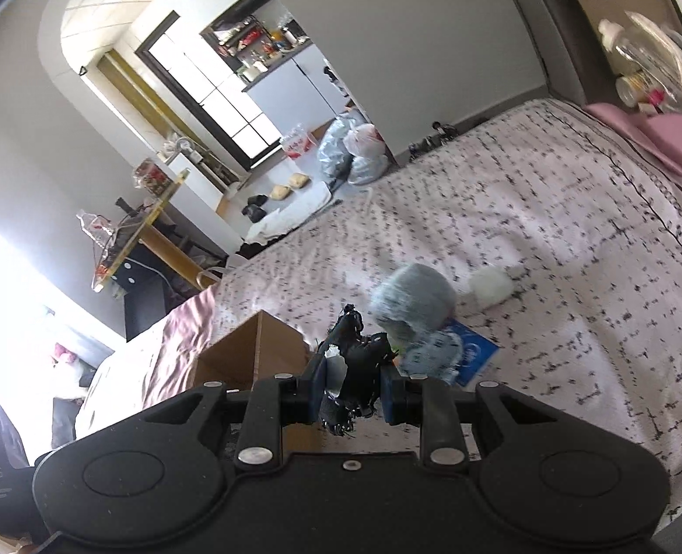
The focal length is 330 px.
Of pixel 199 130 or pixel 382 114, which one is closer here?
pixel 382 114

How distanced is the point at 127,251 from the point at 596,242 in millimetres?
997

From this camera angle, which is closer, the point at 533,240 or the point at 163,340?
the point at 533,240

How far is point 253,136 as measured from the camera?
299.9 cm

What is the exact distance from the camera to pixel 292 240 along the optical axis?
2.177 feet

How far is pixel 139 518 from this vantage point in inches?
1.31

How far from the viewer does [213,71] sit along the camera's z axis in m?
2.476

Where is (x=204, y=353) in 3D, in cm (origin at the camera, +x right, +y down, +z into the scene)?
(-19.6, 10.8, 43.0)

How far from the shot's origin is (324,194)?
5.765 feet

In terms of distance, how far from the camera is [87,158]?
131.3cm

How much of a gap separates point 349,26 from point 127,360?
5.048 feet

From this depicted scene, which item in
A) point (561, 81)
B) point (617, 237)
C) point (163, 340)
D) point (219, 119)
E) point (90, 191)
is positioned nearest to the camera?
point (617, 237)

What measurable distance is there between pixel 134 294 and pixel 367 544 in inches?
66.50

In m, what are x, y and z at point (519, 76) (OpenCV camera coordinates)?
(0.822, -0.949, 1.147)

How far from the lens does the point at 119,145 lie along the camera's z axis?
136.3 cm

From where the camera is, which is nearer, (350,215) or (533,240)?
(533,240)

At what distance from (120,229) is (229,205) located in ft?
6.896

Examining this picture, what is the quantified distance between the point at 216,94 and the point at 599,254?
3.300 metres

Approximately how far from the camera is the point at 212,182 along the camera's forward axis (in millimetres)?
2924

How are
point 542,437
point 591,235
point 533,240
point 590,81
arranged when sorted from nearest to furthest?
1. point 542,437
2. point 591,235
3. point 533,240
4. point 590,81

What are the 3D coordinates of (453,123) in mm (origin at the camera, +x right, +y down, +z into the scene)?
(521, -722, 1349)

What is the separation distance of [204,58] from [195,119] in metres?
0.645

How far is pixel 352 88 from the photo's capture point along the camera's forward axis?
1.257m
